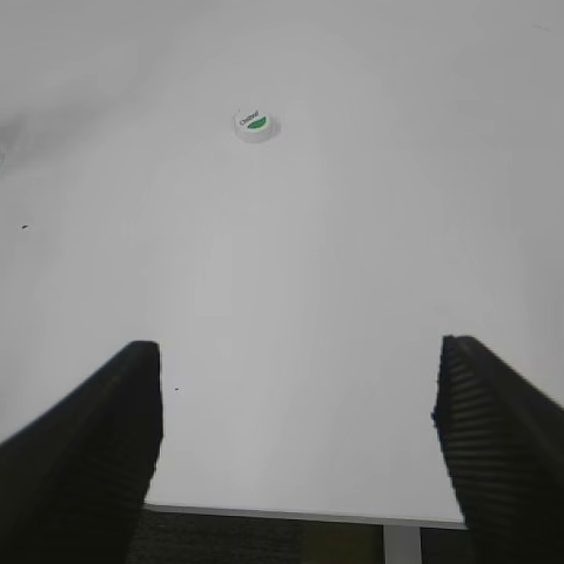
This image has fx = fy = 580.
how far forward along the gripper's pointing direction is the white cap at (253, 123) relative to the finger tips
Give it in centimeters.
40.2

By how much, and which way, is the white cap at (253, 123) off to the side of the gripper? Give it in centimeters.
3.6 left

